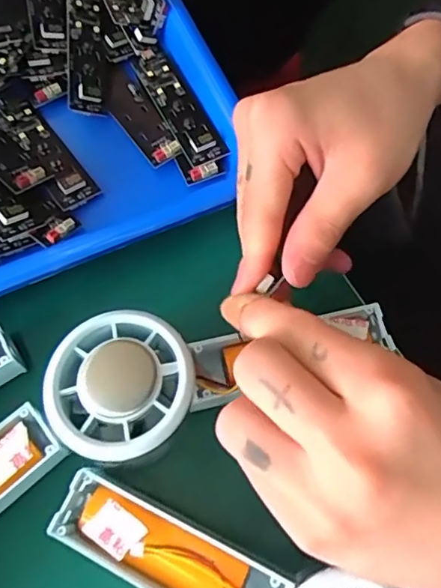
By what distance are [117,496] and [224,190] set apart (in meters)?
0.147

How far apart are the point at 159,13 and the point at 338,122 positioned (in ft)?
0.552

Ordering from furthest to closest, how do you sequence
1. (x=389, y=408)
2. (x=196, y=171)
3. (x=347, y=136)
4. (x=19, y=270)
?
1. (x=196, y=171)
2. (x=19, y=270)
3. (x=347, y=136)
4. (x=389, y=408)

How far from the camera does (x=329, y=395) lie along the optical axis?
0.177 metres

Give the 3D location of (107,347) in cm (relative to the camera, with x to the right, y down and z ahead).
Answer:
(-4.5, 2.0, 22.8)

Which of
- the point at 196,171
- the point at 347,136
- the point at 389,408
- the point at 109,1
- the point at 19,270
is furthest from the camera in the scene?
the point at 109,1

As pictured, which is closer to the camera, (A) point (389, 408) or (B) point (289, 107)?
(A) point (389, 408)

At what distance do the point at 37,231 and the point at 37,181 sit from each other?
0.095 feet

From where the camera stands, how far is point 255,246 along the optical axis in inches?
9.09

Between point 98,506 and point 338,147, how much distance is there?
17.9cm

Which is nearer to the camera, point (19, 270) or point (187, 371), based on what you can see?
point (187, 371)

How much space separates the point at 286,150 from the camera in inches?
8.39

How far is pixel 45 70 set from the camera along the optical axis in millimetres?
315

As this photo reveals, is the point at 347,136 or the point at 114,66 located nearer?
the point at 347,136

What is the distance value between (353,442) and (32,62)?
0.912ft

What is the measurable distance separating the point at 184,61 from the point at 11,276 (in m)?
0.166

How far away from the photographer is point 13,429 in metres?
0.249

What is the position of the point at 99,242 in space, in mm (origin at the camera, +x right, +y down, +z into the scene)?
(-60, -27, 269)

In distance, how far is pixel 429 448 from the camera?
0.170m

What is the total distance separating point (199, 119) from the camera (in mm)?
303

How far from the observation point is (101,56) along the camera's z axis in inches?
12.52

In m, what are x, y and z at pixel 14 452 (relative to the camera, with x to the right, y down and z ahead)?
(-0.086, 0.064, 0.248)

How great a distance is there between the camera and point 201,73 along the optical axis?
0.314 m
